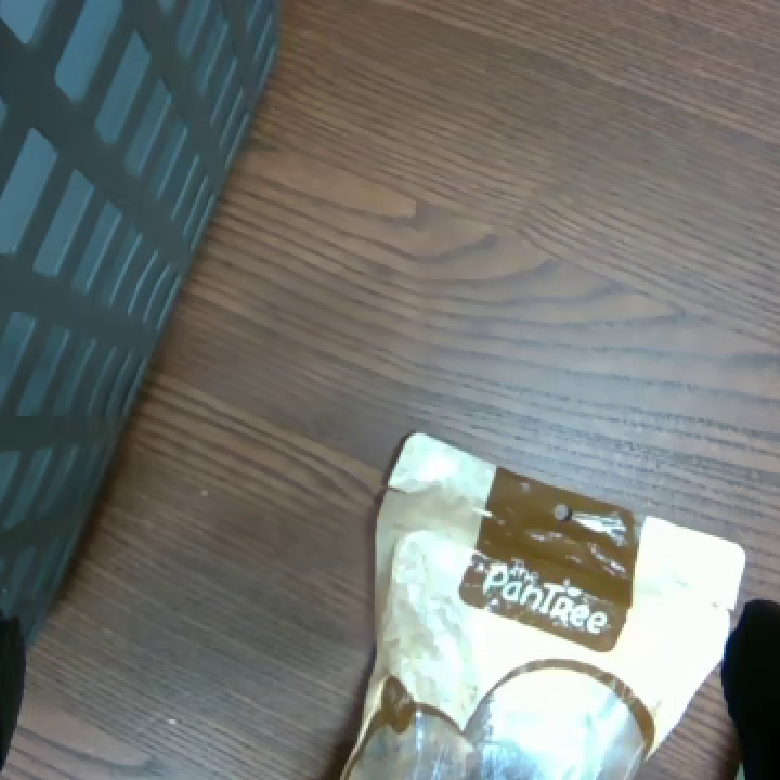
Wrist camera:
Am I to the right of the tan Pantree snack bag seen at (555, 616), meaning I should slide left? No.
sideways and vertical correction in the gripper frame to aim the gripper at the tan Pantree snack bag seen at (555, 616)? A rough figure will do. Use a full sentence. In the gripper's own frame, pointing the fingers straight at the tan Pantree snack bag seen at (555, 616) calls for a shift of 9 centimetres right and 14 centimetres down.
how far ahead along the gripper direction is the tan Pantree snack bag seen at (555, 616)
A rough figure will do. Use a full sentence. Counting only the direction the gripper points, the tan Pantree snack bag seen at (555, 616) is ahead of the jaw tips by 16 centimetres.
